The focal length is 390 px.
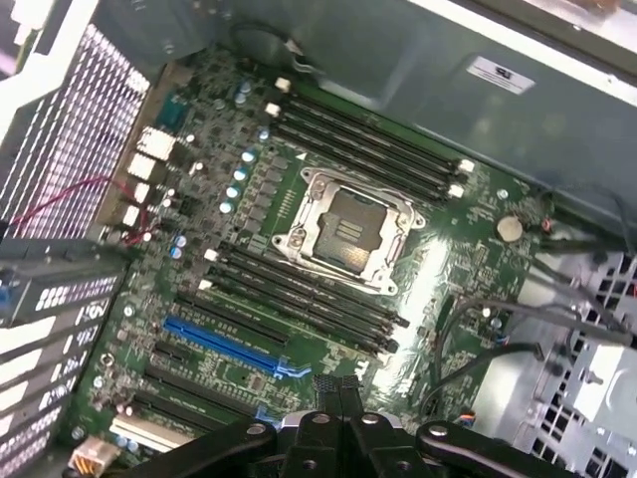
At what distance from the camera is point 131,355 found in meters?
0.296

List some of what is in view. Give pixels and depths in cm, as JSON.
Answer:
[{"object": "socket", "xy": [344, 228], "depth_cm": 30.0}]

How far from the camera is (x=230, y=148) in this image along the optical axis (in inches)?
11.75

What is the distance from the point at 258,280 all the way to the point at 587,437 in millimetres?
260

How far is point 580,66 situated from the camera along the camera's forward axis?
0.157m

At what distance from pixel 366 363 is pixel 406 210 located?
0.122 m

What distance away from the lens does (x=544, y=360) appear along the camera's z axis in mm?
321

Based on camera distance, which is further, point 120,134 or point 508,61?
point 120,134

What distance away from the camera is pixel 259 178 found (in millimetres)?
299

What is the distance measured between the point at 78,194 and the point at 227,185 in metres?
0.101

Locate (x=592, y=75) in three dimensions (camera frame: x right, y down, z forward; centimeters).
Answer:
(11.2, -6.9, 15.8)

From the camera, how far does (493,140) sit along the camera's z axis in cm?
26.8

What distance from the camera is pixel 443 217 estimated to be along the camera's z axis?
0.305 meters

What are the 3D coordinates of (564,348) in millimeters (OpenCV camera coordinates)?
(200, 85, 314)

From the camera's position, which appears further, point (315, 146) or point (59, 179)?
point (315, 146)

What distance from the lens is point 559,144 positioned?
0.762 ft

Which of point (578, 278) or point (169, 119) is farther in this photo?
point (578, 278)

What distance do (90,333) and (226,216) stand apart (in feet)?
0.419
